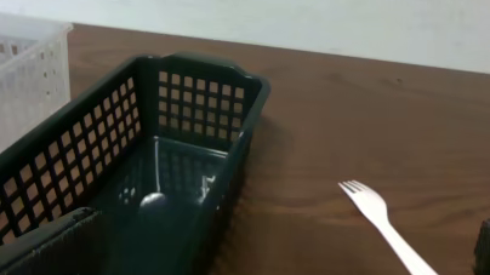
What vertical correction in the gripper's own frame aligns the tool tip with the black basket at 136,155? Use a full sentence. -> The gripper's vertical error to the black basket at 136,155, expressed in its own frame, is 125 mm down.
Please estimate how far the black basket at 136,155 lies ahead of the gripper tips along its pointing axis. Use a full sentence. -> The black basket at 136,155 lies ahead of the gripper tips, along the gripper axis, by 236 mm.
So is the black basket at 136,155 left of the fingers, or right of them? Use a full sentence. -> To line up with the black basket at 136,155, the gripper must shift left.
